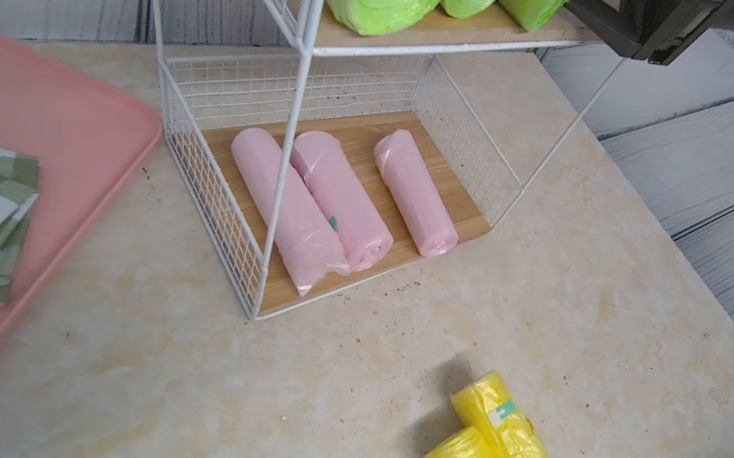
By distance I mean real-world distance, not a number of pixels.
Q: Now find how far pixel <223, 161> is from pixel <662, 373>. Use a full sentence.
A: The direct distance between pixel <662, 373> and pixel <223, 161> works out to 0.556 m.
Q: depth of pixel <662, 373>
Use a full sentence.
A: Pixel <662, 373> sits 0.483 m from the camera.
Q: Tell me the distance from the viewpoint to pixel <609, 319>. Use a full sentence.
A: The camera sees pixel <609, 319> at a depth of 0.503 m.
